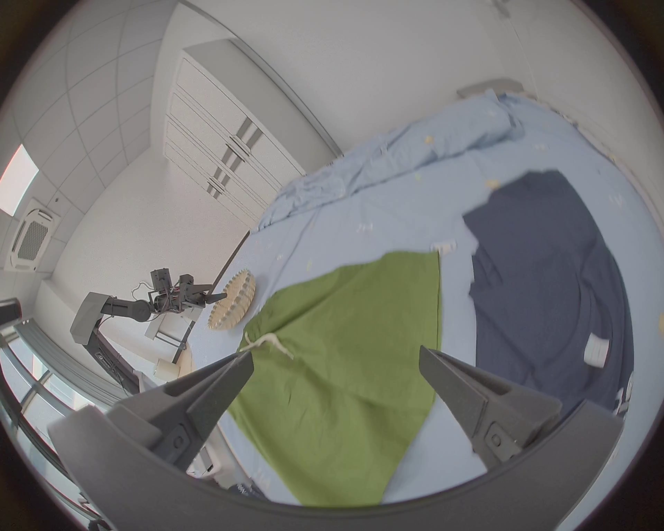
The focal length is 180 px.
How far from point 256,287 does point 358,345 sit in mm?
557

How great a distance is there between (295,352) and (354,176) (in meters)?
0.630

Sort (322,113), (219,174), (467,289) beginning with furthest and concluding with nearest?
1. (219,174)
2. (322,113)
3. (467,289)

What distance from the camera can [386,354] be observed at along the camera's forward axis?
238 millimetres

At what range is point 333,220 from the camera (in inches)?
24.59

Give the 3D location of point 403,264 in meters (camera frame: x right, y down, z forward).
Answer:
(0.139, -0.003, 0.326)

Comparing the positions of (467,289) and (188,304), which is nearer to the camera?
(467,289)

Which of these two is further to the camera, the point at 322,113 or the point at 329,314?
the point at 322,113

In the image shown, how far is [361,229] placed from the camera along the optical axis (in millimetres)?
491

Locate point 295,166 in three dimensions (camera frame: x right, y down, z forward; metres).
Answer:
(-0.286, -0.801, 1.309)

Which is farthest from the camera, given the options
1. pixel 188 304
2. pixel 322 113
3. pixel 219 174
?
pixel 219 174

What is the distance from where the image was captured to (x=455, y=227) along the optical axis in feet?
0.994

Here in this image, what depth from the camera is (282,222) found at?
3.326 ft

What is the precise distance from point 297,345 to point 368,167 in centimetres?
62.4

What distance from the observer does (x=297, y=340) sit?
1.066 ft

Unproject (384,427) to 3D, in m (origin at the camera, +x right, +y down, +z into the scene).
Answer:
(0.071, 0.212, 0.179)

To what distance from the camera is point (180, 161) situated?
158.0 centimetres

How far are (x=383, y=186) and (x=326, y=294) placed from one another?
0.415 metres

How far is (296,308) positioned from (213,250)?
3169 mm

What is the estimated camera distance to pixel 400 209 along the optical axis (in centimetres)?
43.4

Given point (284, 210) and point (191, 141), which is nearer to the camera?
point (284, 210)

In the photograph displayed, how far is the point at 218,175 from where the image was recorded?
1.637 metres

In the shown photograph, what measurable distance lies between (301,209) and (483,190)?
2.559 ft
